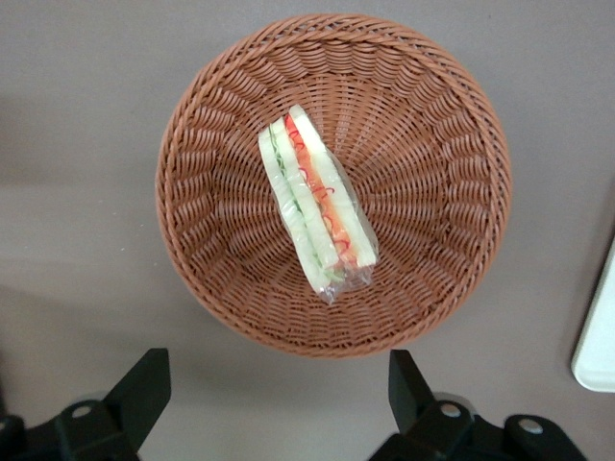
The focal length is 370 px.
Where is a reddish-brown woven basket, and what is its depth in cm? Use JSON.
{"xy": [405, 117], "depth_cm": 32.2}
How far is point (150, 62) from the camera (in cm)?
32.6
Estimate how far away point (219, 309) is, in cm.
34.3
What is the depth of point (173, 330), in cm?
41.9
